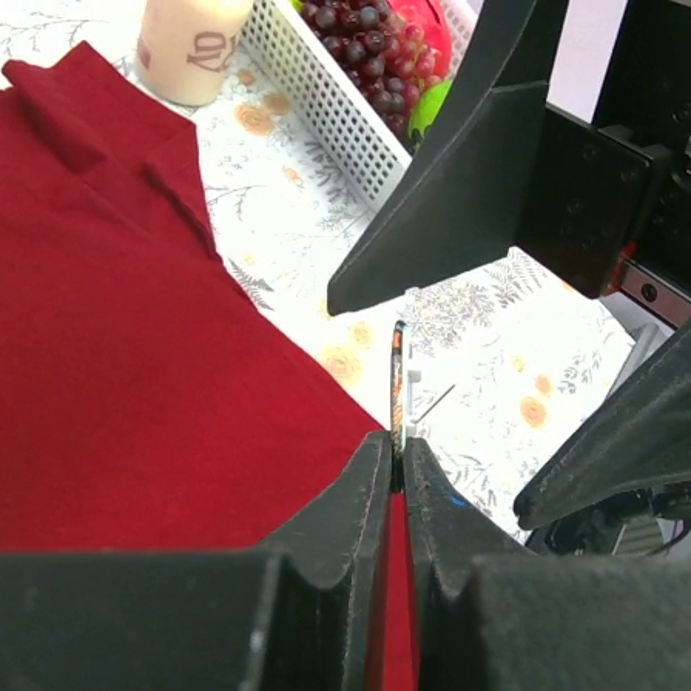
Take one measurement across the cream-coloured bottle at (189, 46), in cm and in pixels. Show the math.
Actual span ≈ 7.8 cm
Opposite edges: (139, 36), (232, 55)
Span in pixels = √((232 − 139)² + (55 − 36)²) = 95 px
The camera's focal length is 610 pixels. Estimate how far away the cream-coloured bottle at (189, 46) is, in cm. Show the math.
Distance = focal length × actual span / span in pixels = 610 × 7.8 / 95 = 50.1 cm
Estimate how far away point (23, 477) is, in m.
0.368
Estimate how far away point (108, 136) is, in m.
0.490
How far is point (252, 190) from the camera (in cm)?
55.3
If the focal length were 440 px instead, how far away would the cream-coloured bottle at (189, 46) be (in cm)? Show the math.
Distance = focal length × actual span / span in pixels = 440 × 7.8 / 95 = 36.1 cm
